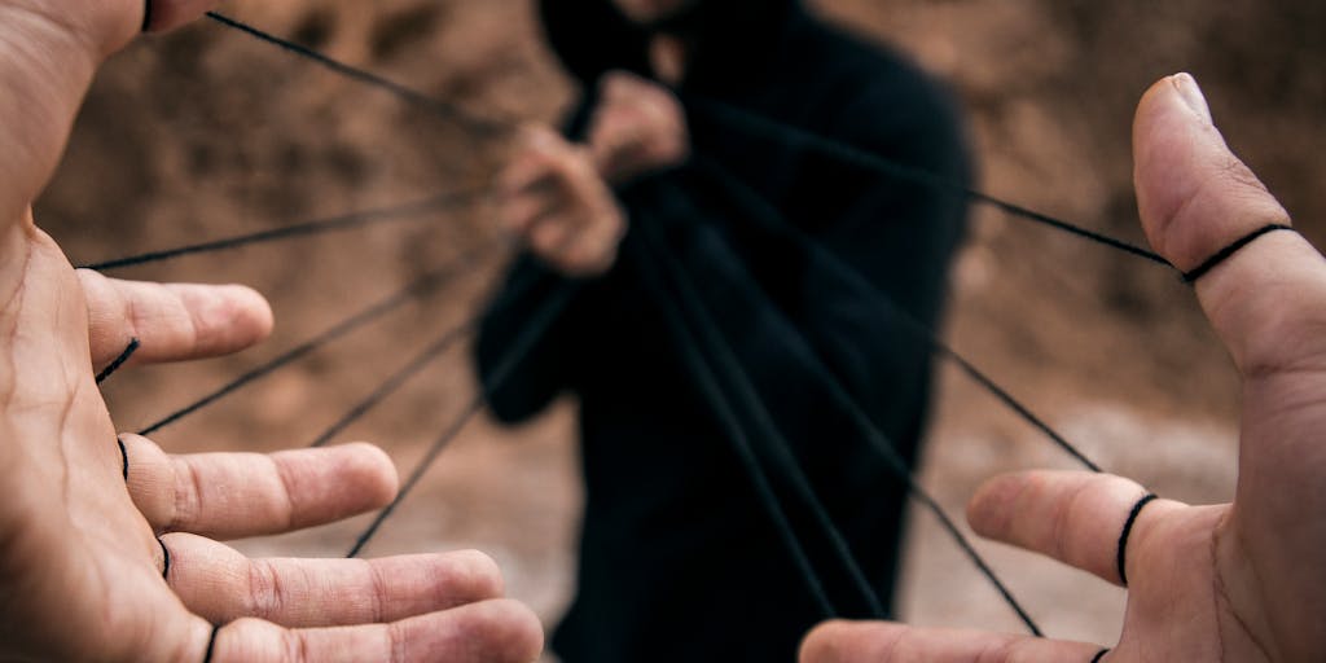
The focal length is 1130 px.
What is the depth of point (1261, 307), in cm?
20.8
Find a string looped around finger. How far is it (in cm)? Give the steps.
Pixel: (1230, 251)
Endpoints: (1182, 280), (1281, 223)
Apparent size = sqrt((1281 - 1182)**2 + (280 - 223)**2) = 114 px
Physical size ~ 2.2 cm
Distance from the camera = focal length * physical size / apparent size = 1130 * 2.2 / 114 = 21.8 cm
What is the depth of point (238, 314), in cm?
29.0
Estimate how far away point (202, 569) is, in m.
0.24
